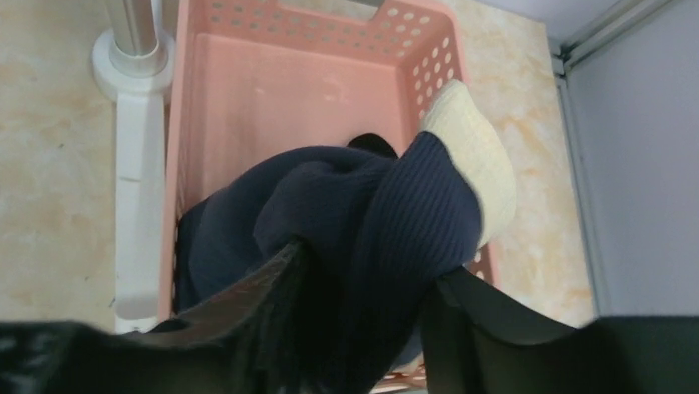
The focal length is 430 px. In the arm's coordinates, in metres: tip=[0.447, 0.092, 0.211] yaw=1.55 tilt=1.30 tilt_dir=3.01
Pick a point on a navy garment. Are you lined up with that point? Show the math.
Navy garment: at (381, 213)
Going straight down, the gripper lands at: (366, 241)
Gap right in the picture ≈ -0.011 m (measured in the arm's xy plane; from this camera angle, the point appears right of the landing spot)
Gap up in the picture ≈ -0.004 m
Picture right, in the arm's axes = (cos(yaw), sin(yaw)) = (cos(1.55), sin(1.55)) = (0.021, 1.000)
Picture up, in the arm's axes = (-sin(yaw), cos(yaw)) = (-1.000, 0.021)
Move = gap right * picture right + gap up * picture up = -0.011 * (0.021, 1.000) + (-0.004) * (-1.000, 0.021) = (0.004, -0.011) m
Target = tip + move = (0.447, 0.092) + (0.004, -0.011) = (0.451, 0.081) m
Distance to move = sqrt(0.004^2 + (-0.011)^2) = 0.012 m
Lined up (within 0.02 m)? 0.012 < 0.02, so yes
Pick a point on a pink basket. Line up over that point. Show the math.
Pink basket: at (297, 76)
Going straight down, the gripper lands at: (366, 241)
Gap right in the picture ≈ 0.002 m
Gap up in the picture ≈ 0.191 m
Picture right, in the arm's axes = (cos(yaw), sin(yaw)) = (cos(1.55), sin(1.55)) = (0.021, 1.000)
Picture up, in the arm's axes = (-sin(yaw), cos(yaw)) = (-1.000, 0.021)
Move = gap right * picture right + gap up * picture up = 0.002 * (0.021, 1.000) + 0.191 * (-1.000, 0.021) = (-0.191, 0.006) m
Target = tip + move = (0.447, 0.092) + (-0.191, 0.006) = (0.256, 0.098) m
Distance to move = sqrt((-0.191)^2 + 0.006^2) = 0.191 m
Lined up already (within 0.02 m)? 0.191 >= 0.02, so no
